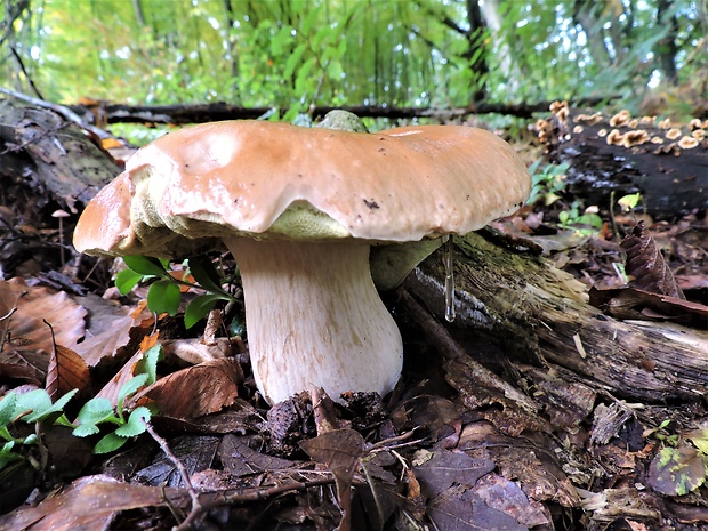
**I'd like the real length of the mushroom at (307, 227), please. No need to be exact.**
15 centimetres

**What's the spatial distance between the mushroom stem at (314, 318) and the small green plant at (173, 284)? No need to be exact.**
8 centimetres

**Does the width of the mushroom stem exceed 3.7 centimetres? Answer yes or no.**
yes

